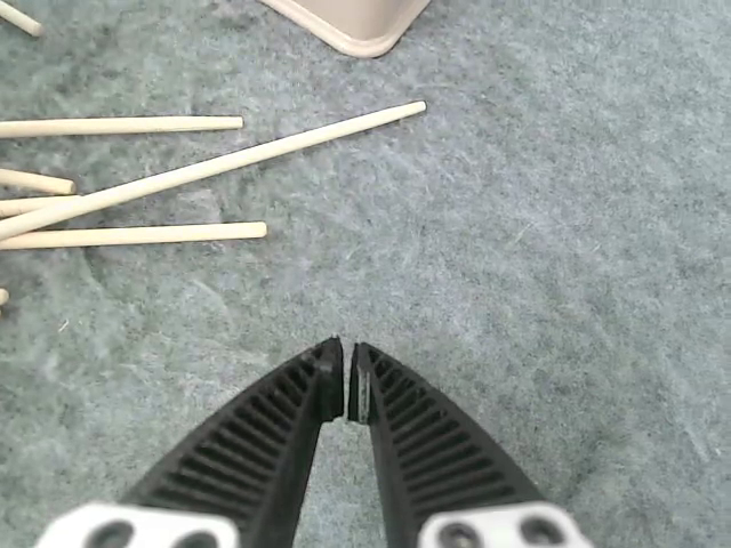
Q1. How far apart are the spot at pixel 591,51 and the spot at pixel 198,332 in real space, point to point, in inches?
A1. Estimated: 8.4 inches.

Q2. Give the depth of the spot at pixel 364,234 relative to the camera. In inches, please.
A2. It's 7.9 inches away.

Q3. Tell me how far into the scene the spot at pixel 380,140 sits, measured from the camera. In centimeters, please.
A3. Depth: 21.3 centimeters.

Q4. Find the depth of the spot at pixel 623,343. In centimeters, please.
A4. Its depth is about 19.9 centimeters.

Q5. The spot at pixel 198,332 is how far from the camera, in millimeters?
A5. About 180 millimeters.

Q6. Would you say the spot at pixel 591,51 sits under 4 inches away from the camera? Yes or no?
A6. no

